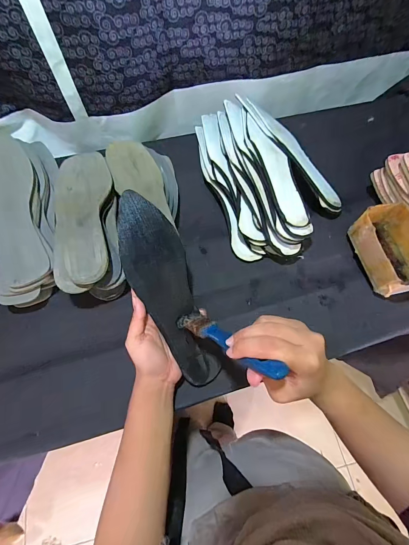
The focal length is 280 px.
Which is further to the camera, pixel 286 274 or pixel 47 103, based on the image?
pixel 47 103

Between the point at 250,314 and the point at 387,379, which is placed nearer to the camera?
the point at 250,314

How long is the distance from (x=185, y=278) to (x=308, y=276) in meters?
0.211

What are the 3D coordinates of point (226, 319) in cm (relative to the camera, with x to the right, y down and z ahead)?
(3.3, 6.9, 40.9)

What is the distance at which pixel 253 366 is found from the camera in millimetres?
237

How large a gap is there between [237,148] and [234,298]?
246mm

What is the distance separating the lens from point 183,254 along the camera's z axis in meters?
0.361

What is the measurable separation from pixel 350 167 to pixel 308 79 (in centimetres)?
32.0

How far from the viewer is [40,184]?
445 mm

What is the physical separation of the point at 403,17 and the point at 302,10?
0.955ft

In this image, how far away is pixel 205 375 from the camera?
36.6 centimetres

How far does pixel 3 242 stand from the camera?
15.43 inches

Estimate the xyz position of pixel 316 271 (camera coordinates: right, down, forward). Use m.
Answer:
(0.182, -0.002, 0.451)

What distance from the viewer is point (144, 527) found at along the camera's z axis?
297mm

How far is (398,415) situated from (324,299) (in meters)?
1.169

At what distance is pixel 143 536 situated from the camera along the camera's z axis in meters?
0.295

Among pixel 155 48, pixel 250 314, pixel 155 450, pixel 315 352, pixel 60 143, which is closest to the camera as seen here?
pixel 315 352

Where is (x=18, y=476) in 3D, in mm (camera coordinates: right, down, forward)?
(-467, 512, 700)

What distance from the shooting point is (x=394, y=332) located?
415 millimetres

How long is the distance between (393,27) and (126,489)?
106.4cm

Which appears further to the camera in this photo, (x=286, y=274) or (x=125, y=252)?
(x=286, y=274)

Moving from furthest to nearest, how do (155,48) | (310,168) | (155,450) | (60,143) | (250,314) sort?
(60,143) → (155,48) → (310,168) → (250,314) → (155,450)

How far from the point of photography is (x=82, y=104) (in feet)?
1.937
